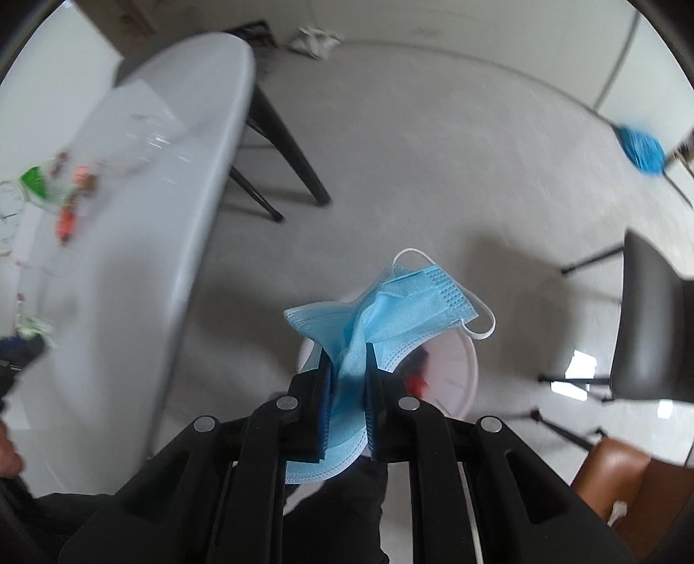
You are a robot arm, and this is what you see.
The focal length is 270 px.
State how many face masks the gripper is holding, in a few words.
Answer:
One face mask.
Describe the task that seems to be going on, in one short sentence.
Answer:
A gripper seems to be dropping a used face mask into a bin.
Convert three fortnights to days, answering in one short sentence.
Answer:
Three fortnights is 42 days.
Where along the depth axis is the white bin seen at (460, 373), counting from the camera? Reply in plain English.
Answer:
I'd estimate 36.3 cm.
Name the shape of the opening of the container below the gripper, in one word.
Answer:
Round
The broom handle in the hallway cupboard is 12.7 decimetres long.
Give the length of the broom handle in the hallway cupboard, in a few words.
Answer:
12.7 decimetres
